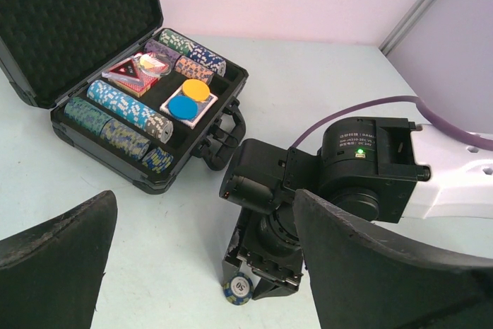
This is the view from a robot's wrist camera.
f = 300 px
1. How far are the tips of the gripper jaws from the case located at (57, 34)? Reply in plain English.
Distance is 42.8 cm.
